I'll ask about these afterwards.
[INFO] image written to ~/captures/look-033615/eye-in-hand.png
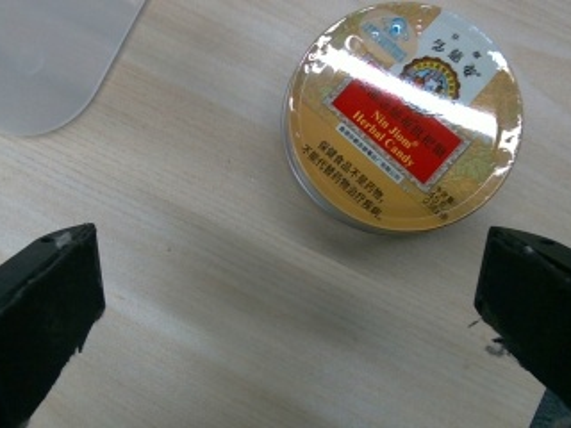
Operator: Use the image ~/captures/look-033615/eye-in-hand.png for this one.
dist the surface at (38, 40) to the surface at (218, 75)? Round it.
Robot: Somewhere around 7 cm.
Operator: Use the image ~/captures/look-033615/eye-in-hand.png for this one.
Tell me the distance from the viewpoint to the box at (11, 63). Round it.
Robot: 13 cm or so.
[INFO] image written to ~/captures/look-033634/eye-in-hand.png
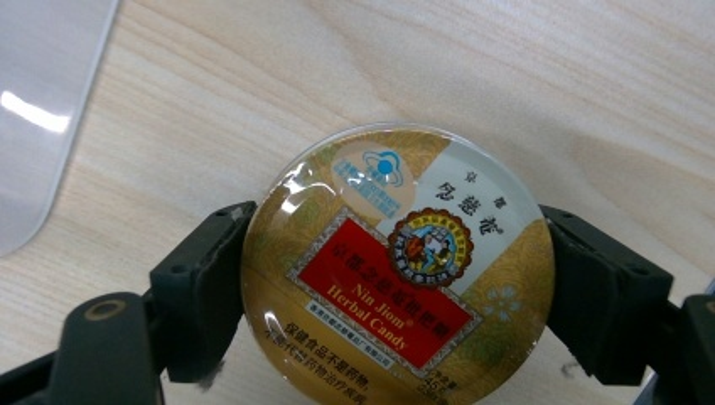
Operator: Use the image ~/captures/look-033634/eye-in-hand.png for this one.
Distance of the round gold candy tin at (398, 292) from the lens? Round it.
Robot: 7 cm from the camera.
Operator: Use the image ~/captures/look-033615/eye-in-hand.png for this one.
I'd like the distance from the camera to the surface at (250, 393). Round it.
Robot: The camera is 13 cm from the surface at (250, 393).
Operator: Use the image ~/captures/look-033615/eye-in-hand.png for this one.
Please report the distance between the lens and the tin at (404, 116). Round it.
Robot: Around 12 cm.
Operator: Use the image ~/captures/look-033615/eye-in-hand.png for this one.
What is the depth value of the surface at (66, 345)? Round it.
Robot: Close to 7 cm.
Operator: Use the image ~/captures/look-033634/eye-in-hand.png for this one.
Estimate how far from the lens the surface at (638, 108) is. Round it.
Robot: It's roughly 10 cm from the lens.
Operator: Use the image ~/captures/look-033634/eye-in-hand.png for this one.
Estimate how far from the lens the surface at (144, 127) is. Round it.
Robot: About 11 cm from the camera.
